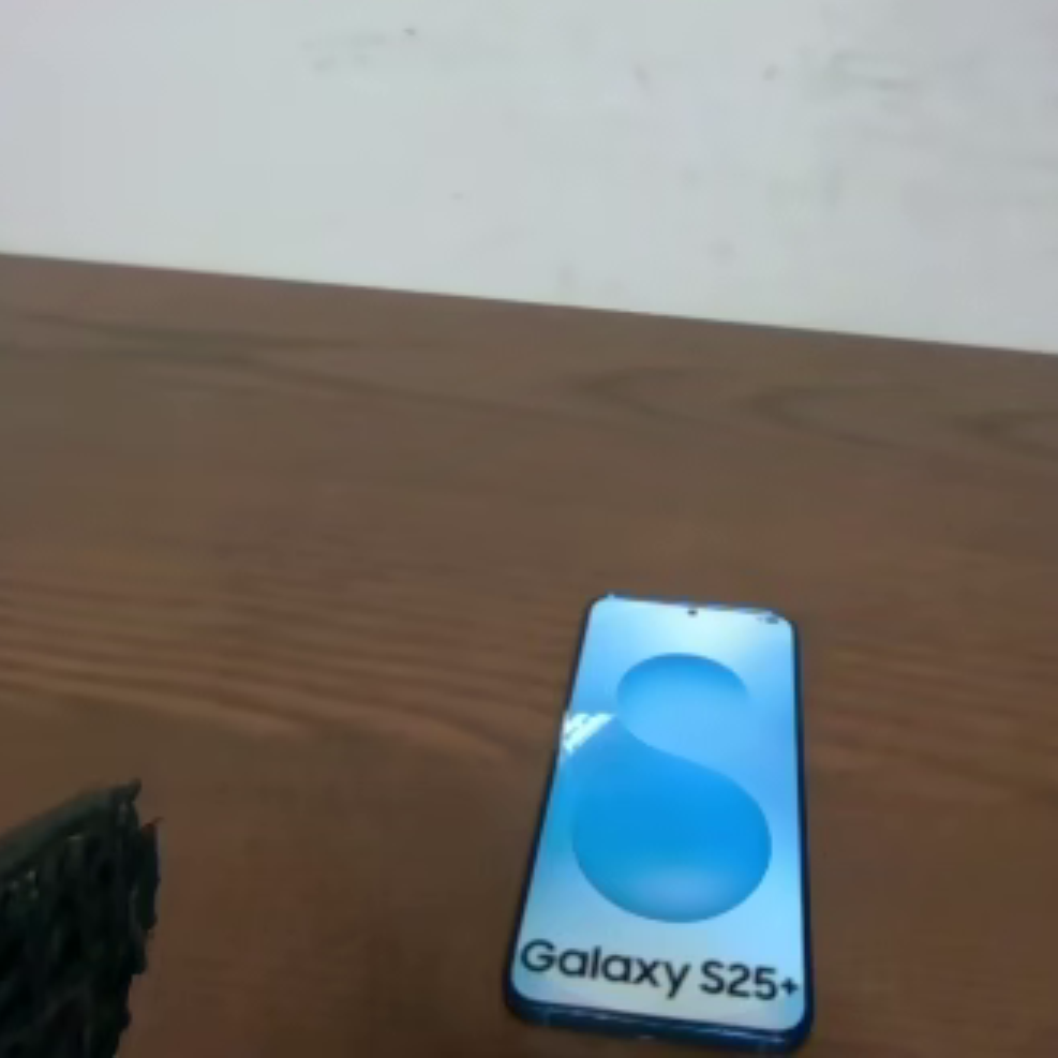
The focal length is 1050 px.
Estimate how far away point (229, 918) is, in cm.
26.5
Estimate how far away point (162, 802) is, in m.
0.29
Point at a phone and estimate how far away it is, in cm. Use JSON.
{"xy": [664, 914], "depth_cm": 26.7}
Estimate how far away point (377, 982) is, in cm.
25.4
